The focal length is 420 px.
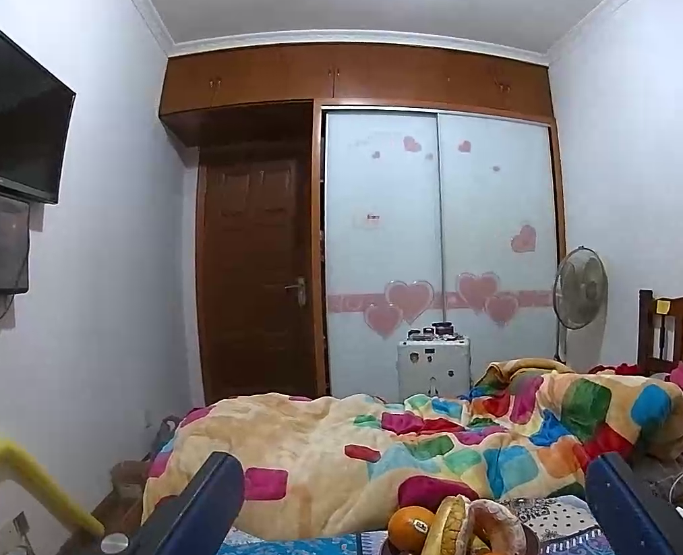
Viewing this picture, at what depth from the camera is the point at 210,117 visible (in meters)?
2.480

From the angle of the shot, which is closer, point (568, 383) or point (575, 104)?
point (568, 383)

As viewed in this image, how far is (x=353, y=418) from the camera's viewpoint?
3.689ft

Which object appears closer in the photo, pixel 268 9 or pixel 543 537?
pixel 543 537

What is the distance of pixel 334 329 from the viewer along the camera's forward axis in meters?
2.350

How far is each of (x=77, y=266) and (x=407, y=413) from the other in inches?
57.69

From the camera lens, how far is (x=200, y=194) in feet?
9.739

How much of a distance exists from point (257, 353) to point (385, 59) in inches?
85.27

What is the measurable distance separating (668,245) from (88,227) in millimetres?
2572

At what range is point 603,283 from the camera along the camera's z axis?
72.23 inches

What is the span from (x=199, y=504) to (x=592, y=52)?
2.676 metres

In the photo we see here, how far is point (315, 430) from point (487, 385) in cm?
68.1

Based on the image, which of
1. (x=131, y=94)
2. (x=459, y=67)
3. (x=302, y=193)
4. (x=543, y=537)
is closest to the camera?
(x=543, y=537)

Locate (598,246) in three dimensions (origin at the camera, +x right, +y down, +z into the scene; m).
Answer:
(1.405, -0.216, 1.984)

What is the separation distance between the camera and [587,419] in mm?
798

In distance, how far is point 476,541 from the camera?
14.98 inches

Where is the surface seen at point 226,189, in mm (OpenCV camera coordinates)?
(-865, -668, 2977)

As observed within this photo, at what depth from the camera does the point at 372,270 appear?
2.370m

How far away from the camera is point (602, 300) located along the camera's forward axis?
185.5cm

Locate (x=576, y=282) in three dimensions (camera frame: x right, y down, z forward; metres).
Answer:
(1.159, -0.001, 1.826)

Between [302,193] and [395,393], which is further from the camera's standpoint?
[302,193]

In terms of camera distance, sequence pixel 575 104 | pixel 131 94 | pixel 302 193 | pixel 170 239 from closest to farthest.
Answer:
pixel 131 94
pixel 575 104
pixel 170 239
pixel 302 193

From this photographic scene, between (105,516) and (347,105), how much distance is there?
247.8 centimetres
